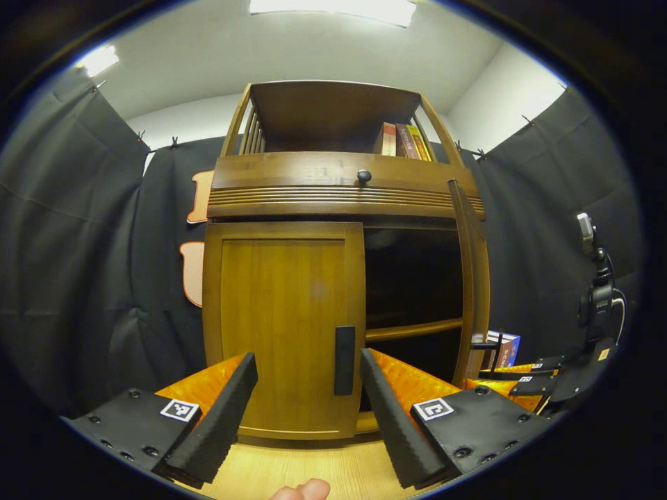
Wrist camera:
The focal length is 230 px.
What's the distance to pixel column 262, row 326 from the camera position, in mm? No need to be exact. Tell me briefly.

334 mm or so.

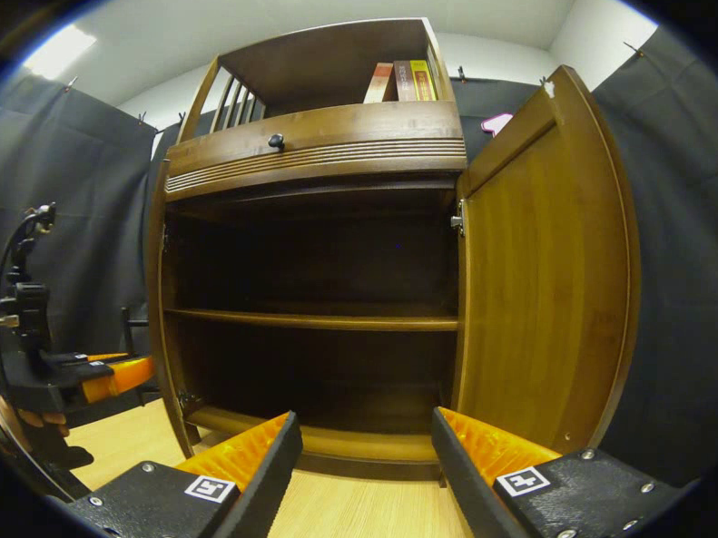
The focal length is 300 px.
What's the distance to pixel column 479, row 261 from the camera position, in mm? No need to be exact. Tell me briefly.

312 mm or so.

